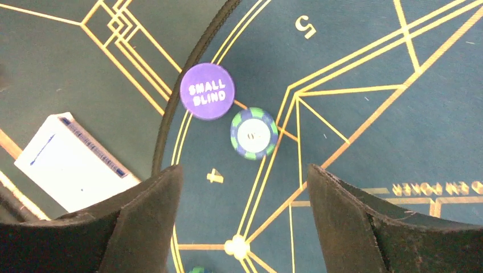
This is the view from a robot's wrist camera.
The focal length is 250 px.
The sideways correction needed to align the end effector with the purple disc is 31 millimeters left.
The axial distance from the jaws to the purple disc is 94 millimeters.
